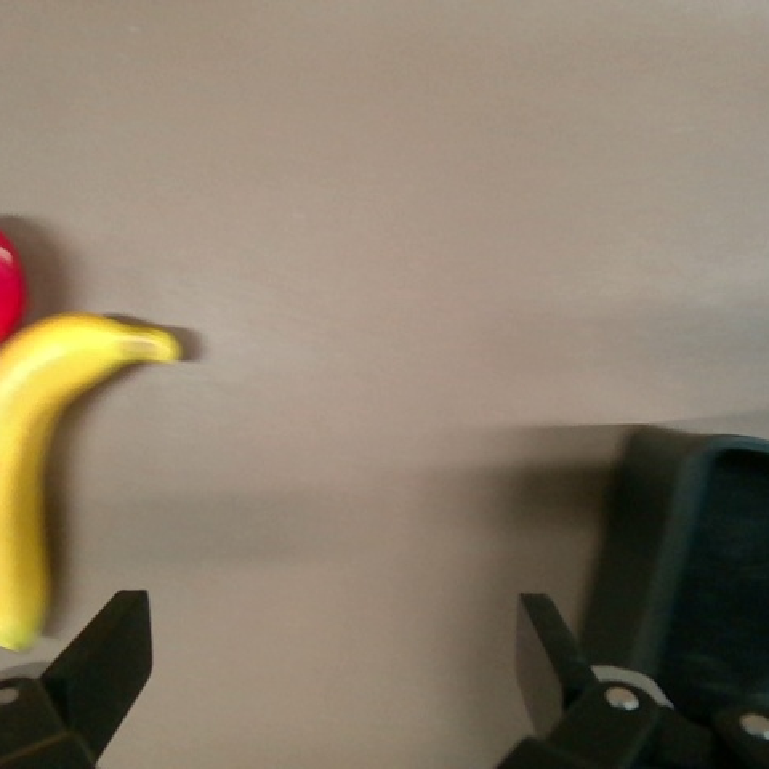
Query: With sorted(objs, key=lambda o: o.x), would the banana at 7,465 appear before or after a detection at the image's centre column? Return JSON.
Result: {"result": "before"}
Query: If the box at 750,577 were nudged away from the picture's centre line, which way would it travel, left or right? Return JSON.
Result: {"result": "right"}
